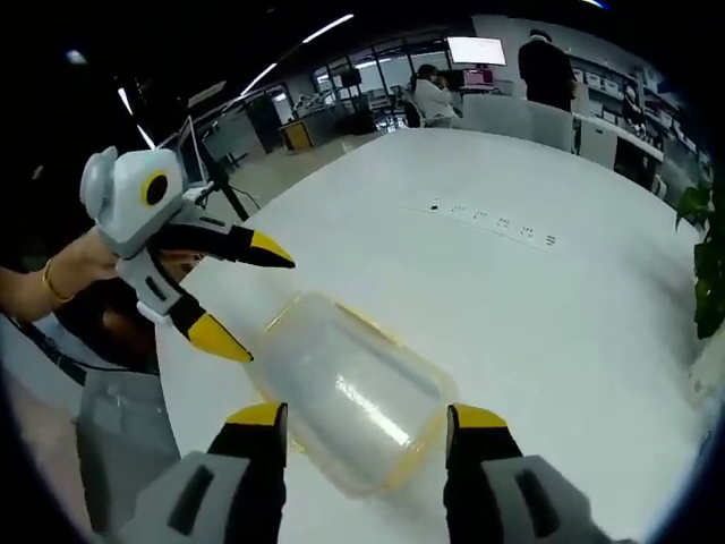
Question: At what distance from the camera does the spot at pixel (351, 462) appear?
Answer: 17.9 cm

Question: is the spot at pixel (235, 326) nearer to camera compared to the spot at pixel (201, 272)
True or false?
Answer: true

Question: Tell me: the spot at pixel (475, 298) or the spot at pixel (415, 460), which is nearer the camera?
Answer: the spot at pixel (415, 460)

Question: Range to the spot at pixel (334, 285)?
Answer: 33.2 cm

